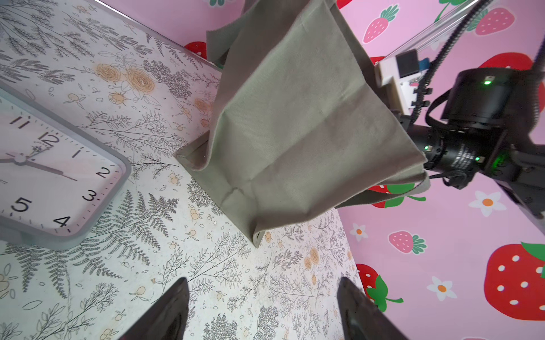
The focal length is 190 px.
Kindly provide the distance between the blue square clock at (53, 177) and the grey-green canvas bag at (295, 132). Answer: 27.2 cm
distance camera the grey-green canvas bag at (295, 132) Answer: 24.6 cm
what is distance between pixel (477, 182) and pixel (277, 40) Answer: 64.6 cm
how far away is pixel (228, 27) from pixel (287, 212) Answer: 25.1 cm
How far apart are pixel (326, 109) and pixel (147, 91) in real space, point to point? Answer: 28.5 cm
